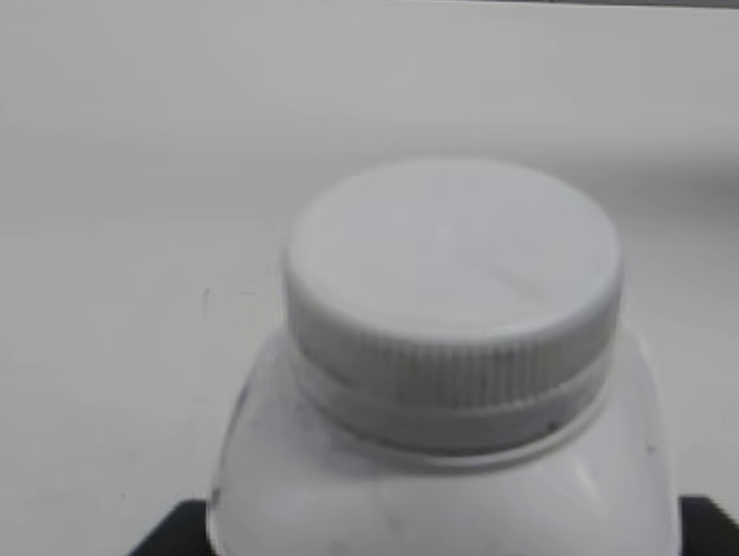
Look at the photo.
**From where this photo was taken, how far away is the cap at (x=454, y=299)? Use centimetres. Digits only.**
9.2

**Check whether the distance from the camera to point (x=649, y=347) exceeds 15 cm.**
Yes

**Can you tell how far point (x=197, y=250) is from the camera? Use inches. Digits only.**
13.5

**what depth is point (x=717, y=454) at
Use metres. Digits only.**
0.246

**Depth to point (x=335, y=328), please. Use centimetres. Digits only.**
9.2

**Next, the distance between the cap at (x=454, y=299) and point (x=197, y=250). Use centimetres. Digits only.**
26.0

